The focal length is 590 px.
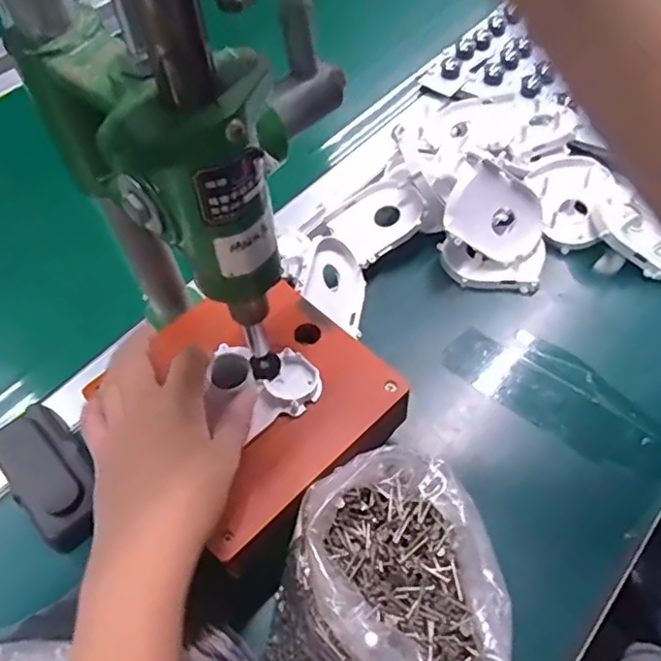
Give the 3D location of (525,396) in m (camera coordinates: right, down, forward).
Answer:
(0.144, 0.049, 0.433)

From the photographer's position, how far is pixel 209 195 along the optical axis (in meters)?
0.230

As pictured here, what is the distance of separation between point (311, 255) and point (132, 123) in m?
0.255

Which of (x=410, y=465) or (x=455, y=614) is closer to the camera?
(x=455, y=614)

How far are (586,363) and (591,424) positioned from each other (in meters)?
0.051

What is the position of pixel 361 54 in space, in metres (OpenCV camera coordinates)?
(0.034, -0.306, 0.652)

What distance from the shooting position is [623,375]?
0.441 m

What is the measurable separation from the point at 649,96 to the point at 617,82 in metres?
0.015

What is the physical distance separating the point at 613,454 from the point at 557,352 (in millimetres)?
85

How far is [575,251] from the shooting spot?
504mm

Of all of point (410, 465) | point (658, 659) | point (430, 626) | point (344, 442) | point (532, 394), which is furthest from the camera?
point (658, 659)

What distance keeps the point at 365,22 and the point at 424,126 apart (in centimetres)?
14.1

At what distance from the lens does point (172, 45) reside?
0.639 ft

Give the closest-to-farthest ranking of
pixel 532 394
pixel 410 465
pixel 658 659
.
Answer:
pixel 410 465, pixel 532 394, pixel 658 659

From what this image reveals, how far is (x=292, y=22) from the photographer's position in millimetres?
268

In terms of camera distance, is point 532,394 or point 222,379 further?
point 532,394

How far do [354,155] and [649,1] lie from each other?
1.277 ft

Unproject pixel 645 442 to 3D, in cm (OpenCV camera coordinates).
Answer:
(21.8, 7.7, 40.6)

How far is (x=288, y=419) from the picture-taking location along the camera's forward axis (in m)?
0.357

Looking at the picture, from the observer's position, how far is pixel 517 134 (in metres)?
0.545

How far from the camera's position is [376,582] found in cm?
29.6

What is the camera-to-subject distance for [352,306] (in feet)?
1.582

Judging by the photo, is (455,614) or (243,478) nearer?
(455,614)
